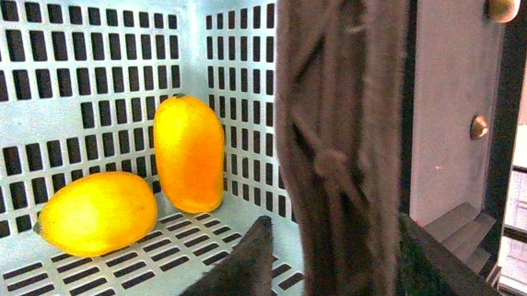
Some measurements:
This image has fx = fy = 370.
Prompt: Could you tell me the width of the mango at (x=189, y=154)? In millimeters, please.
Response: 60 mm

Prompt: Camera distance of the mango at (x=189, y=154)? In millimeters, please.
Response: 317 mm

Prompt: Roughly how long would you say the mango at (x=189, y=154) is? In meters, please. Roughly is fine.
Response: 0.11 m

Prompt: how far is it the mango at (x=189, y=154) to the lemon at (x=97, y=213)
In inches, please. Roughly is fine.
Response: 3 in

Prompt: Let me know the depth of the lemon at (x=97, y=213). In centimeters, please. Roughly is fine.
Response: 27 cm

